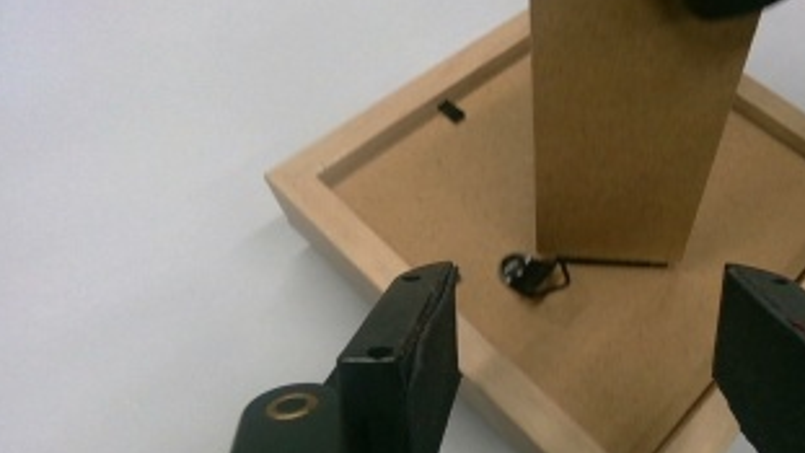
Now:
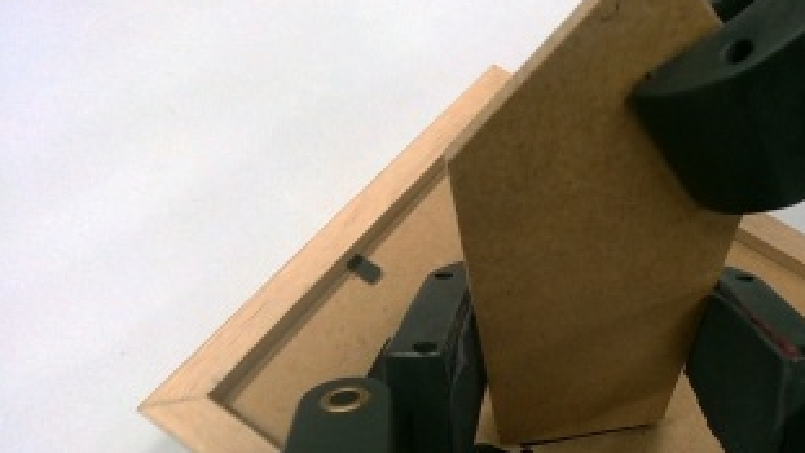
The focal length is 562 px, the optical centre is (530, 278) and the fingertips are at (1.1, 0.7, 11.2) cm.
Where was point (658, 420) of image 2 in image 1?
[676, 262]
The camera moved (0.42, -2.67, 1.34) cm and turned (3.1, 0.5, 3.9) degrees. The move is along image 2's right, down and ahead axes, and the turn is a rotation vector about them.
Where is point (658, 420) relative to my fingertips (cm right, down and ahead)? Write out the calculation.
Same point in image 1: (676, 262)
Lens distortion: small
With the camera's turn undone = (676, 262) rotated by (-3.1, -0.5, -3.9) degrees = (670, 283)
Shift in y = 283 − 420 = -137 px
Pixels from centre = 283 − 278 = 5 px
Depth = (focal length × move down − pixels from centre × move ahead) / shift = (562 × (-2.67) − 5 × 1.34) / (-137) = (-1500.54 − 6.7) / (-137) = -1507.24 / (-137) = 11.0 cm
Right of the camera = (x − centre x) × depth / focal length = (658 − 530) × 11.0 / 562 = 2.5 cm
Down from the camera = (y − centre y) × depth / focal length = (420 − 278) × 11.0 / 562 = 2.8 cm
Offset = (right, down, depth) − fingertips = (2.5, 2.8, 11.0) − (1.1, 0.7, 11.2) = (1.4, 2.1, -0.2) cm
Would the fingertips close on that exact spot? no
